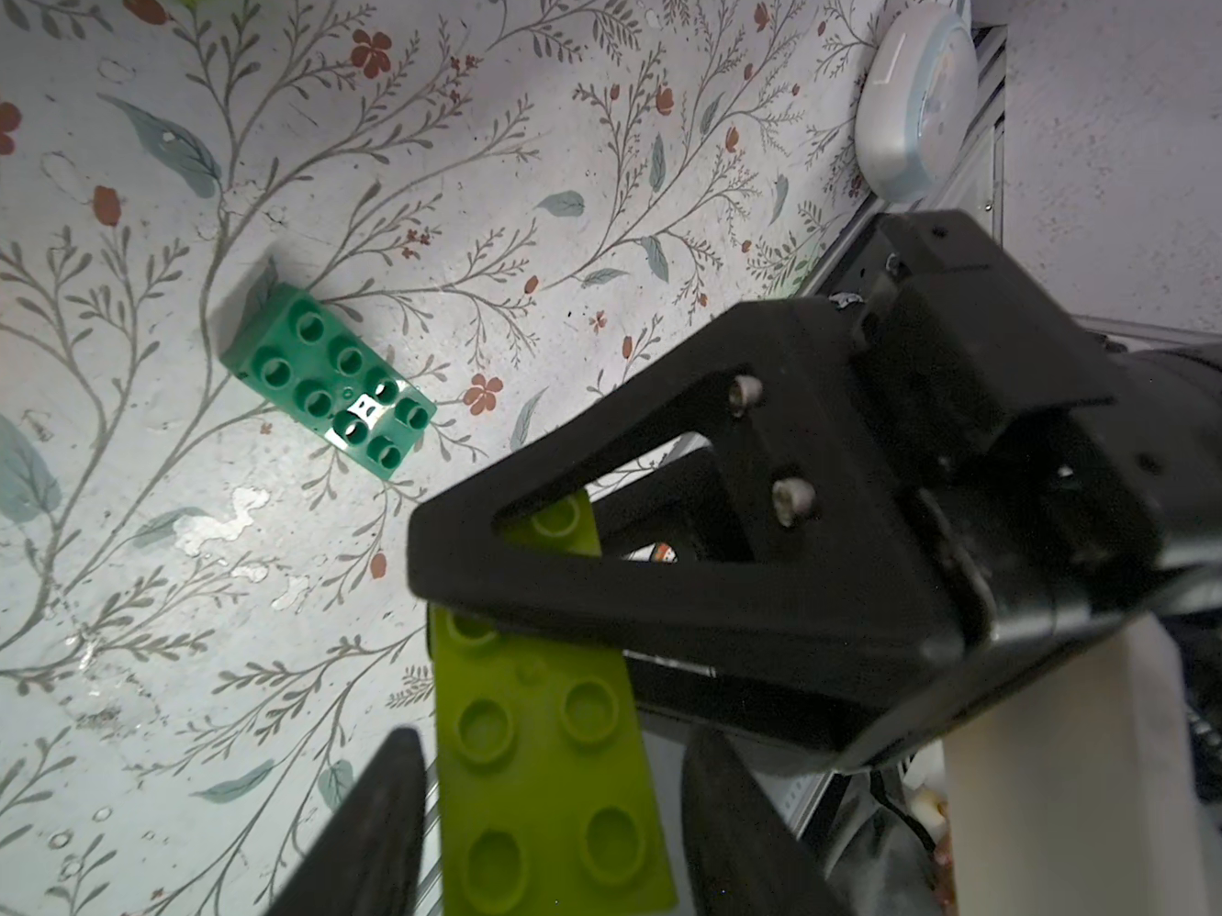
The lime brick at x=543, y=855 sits 3.2 inches from the camera.
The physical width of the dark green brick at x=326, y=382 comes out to 1.2 inches.
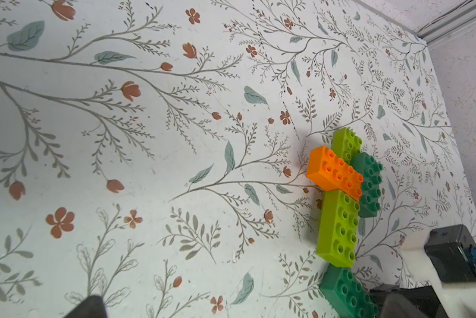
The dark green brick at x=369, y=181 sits 13.1 inches from the camera.
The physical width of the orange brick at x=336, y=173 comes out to 1.5 inches.
